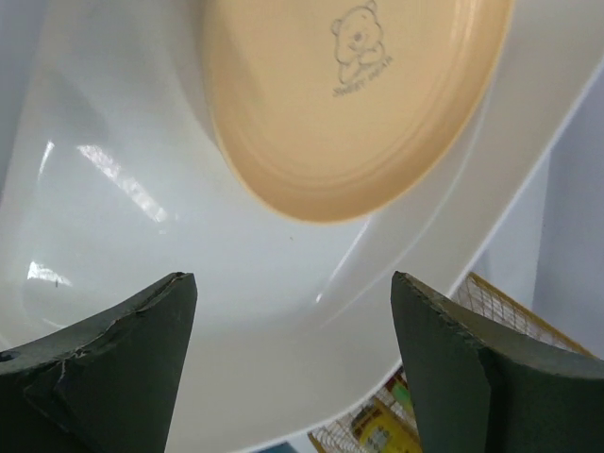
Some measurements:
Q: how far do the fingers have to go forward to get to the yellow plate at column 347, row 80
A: 13.8 cm
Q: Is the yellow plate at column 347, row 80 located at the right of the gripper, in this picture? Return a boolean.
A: true
